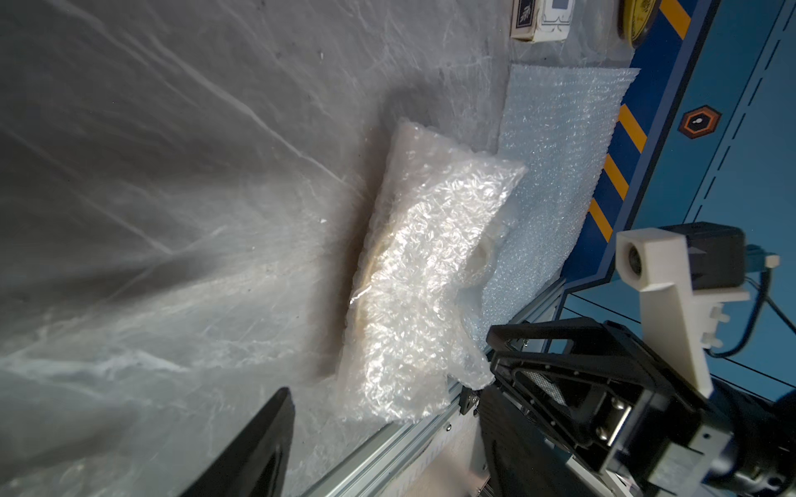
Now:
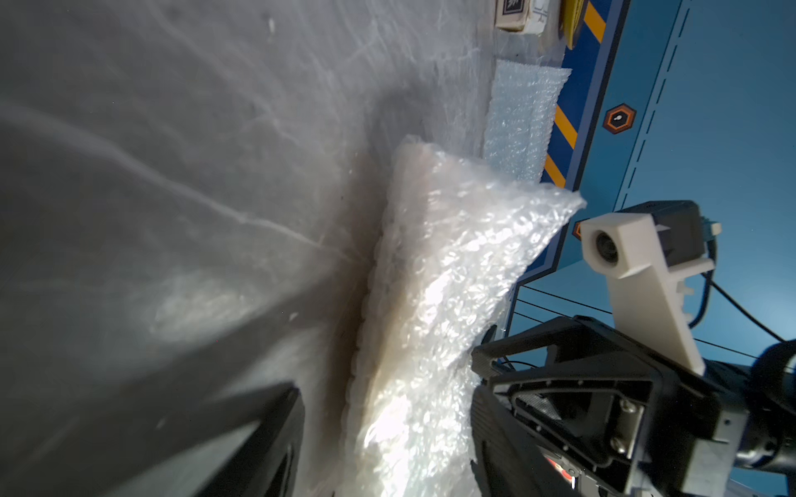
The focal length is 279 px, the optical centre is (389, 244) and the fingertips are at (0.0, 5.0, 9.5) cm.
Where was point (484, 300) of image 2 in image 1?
[458, 242]
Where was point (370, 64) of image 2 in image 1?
[383, 73]
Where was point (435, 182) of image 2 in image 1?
[412, 146]
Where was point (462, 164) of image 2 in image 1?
[434, 136]
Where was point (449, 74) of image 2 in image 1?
[456, 77]
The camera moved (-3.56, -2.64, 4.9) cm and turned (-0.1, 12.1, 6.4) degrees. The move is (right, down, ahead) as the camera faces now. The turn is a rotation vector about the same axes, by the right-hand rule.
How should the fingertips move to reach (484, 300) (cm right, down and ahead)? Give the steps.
In image 1: (458, 242)
Lens distortion: small
Without the rotation = (458, 242) rotated by (0.1, -12.1, -6.4) degrees = (397, 237)
Disparity in x = 397 - 484 = -87 px
Pixels from centre = 397 - 389 = 8 px
Depth = (focal length * move right - pixels from centre * move ahead) / disparity = (279 * (-3.56) - 8 * 4.9) / (-87) = (-993.24 - 39.2) / (-87) = -1032.44 / (-87) = 11.9 cm
Right of the camera ≈ 4.0 cm
Down from the camera ≈ 2.2 cm
Offset = (right, down, depth) - fingertips = (4.0, 2.2, 11.9) - (0.0, 5.0, 9.5) = (4.0, -2.8, 2.4) cm
Between the fingers? no
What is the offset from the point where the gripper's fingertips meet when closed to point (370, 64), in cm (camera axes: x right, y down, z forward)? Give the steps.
In image 1: (383, 73)
Lens distortion: small
Without the rotation = (383, 73) rotated by (0.1, -12.1, -6.4) degrees = (303, 71)
Disparity in x = 303 - 370 = -67 px
Pixels from centre = 303 - 389 = -86 px
Depth = (focal length * move right - pixels from centre * move ahead) / disparity = (279 * (-3.56) - (-86) * 4.9) / (-67) = (-993.24 - (-421.4)) / (-67) = -571.84 / (-67) = 8.5 cm
Right of the camera ≈ -0.6 cm
Down from the camera ≈ -5.2 cm
Offset = (right, down, depth) - fingertips = (-0.6, -5.2, 8.5) - (0.0, 5.0, 9.5) = (-0.6, -10.2, -1.0) cm
Between the fingers? no
